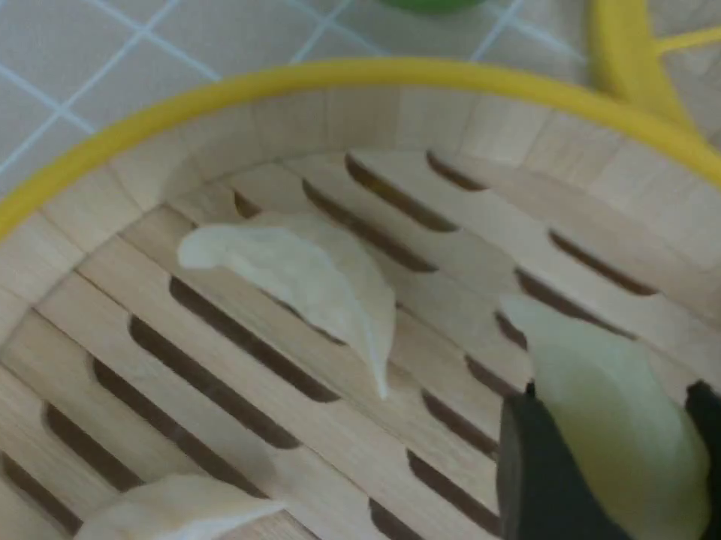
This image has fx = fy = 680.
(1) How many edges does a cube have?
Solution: Twelve edges
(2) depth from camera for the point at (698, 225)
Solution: 193mm
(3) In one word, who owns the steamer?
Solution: Unknown
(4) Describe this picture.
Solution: A dark gripper holds a pale green dumpling over a round, slatted wooden steamer with a yellow rim, where other pale dumplings lie.
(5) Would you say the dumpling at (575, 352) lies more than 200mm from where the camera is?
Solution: No
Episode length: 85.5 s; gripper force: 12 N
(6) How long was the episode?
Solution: The episode lasted 85.5 s.
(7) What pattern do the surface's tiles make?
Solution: The grey surface has a grid of pale lines.
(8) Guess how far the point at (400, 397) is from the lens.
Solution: 187mm
